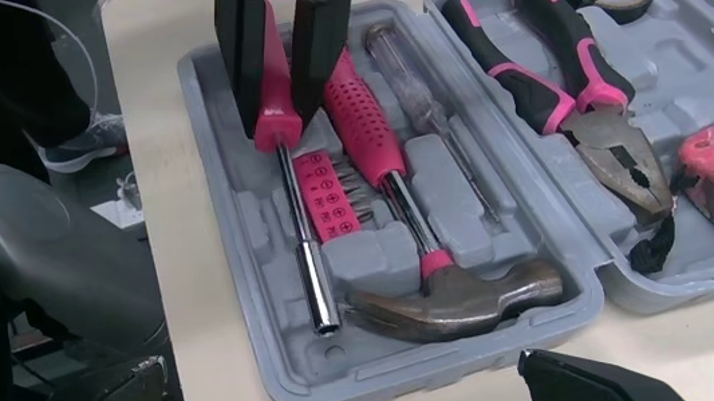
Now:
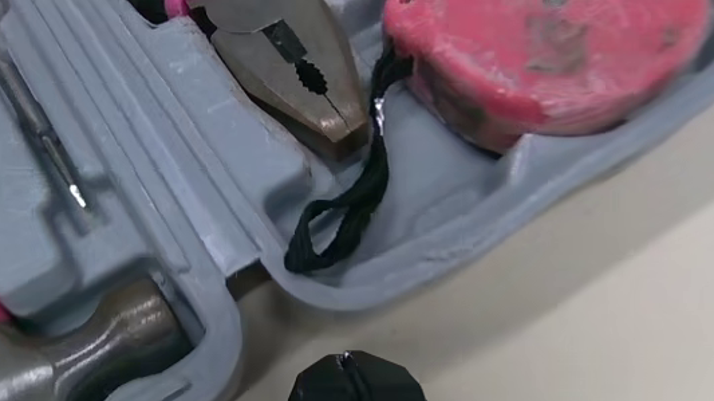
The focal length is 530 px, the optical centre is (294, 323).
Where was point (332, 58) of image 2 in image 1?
[653, 170]
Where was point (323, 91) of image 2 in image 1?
[647, 186]
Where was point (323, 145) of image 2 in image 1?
[643, 214]
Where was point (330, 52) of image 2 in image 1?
[651, 167]
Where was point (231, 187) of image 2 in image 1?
[592, 225]
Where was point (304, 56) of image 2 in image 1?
[635, 166]
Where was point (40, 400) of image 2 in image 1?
[490, 306]
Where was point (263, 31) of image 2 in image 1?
[609, 149]
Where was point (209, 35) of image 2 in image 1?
[575, 146]
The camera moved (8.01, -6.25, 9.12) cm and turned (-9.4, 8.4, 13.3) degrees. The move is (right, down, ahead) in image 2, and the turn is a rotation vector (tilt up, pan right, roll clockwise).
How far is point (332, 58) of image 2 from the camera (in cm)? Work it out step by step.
Match in image 1: (653, 170)
Lens distortion: small
Without the rotation = (653, 170) rotated by (9.4, -8.4, -13.3) degrees = (518, 16)
Shift in x = 518 − 332 = 186 px
Pixels from centre = 518 − 294 = 224 px
Depth = (focal length × move right − pixels from centre × move ahead) / shift = (530 × 8.01 − 224 × 9.12) / 186 = (4245.3 − 2042.88) / 186 = 2202.42 / 186 = 11.8 cm
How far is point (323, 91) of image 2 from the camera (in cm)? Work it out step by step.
Match in image 1: (647, 186)
Lens distortion: small
Without the rotation = (647, 186) rotated by (9.4, -8.4, -13.3) degrees = (515, 34)
Shift in x = 515 − 323 = 192 px
Pixels from centre = 515 − 294 = 221 px
Depth = (focal length × move right − pixels from centre × move ahead) / shift = (530 × 8.01 − 221 × 9.12) / 192 = (4245.3 − 2015.52) / 192 = 2229.78 / 192 = 11.6 cm
